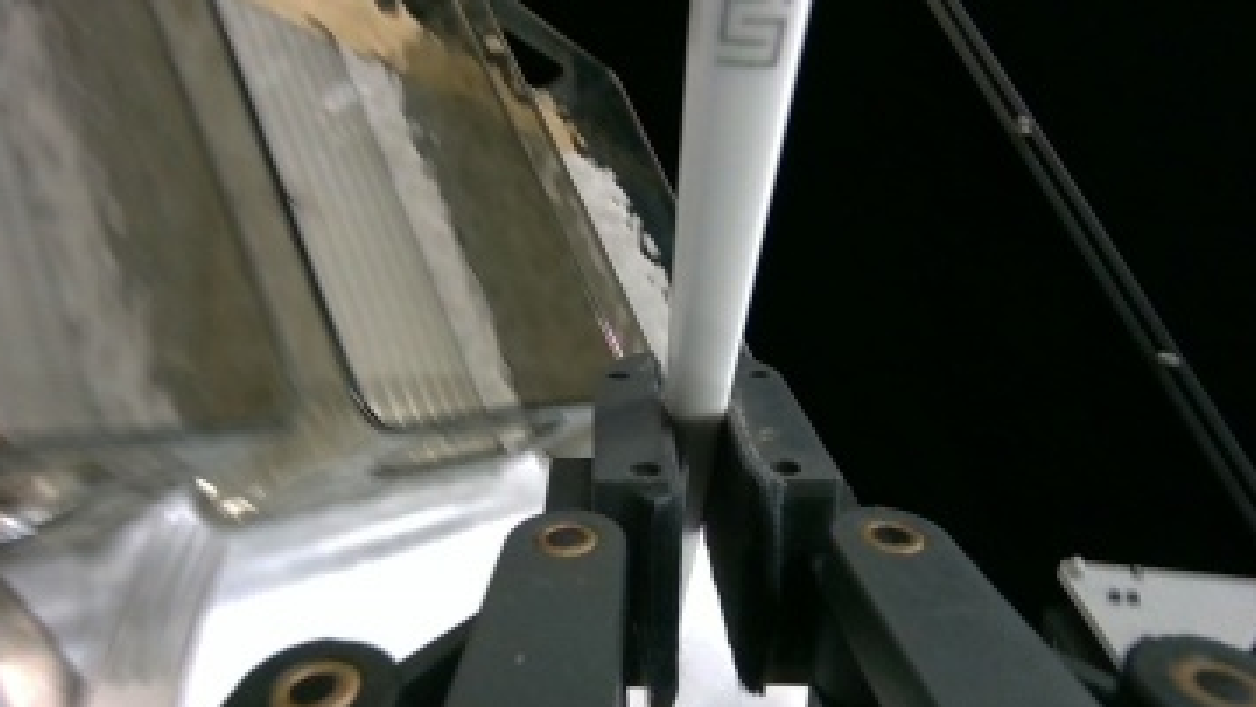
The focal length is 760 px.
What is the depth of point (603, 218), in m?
0.535
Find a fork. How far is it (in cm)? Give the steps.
Location: (141, 659)
Edges: (113, 631), (187, 652)
Apparent size = sqrt((187 - 113)^2 + (652 - 631)^2) = 77 px
True size: about 1.9 cm
Depth = focal length * true size / apparent size = 760 * 1.9 / 77 = 18.8 cm
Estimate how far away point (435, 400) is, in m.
0.334
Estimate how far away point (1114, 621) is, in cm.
28.8
